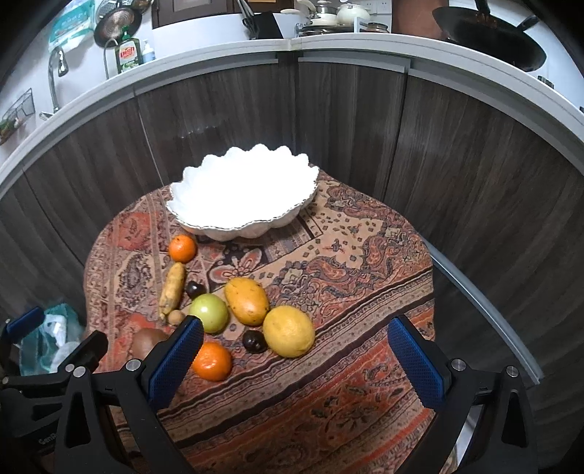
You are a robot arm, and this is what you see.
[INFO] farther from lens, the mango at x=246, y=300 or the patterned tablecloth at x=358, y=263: patterned tablecloth
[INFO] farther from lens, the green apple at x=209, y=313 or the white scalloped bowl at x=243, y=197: white scalloped bowl
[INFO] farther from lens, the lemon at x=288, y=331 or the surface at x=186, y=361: lemon at x=288, y=331
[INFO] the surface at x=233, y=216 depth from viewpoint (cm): 41
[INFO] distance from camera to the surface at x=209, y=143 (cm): 55
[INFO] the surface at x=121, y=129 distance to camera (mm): 375
